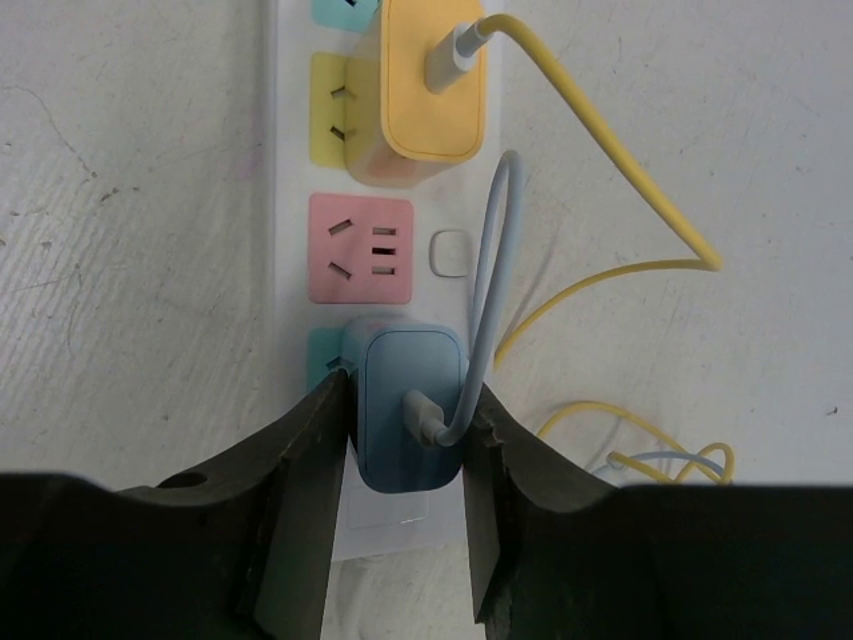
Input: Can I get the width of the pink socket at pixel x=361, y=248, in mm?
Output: About 33 millimetres
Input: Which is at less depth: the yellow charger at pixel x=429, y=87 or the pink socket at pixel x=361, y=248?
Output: The yellow charger
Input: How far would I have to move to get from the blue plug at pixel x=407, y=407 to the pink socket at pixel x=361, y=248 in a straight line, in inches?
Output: About 2 inches
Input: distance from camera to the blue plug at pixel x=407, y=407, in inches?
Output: About 5 inches
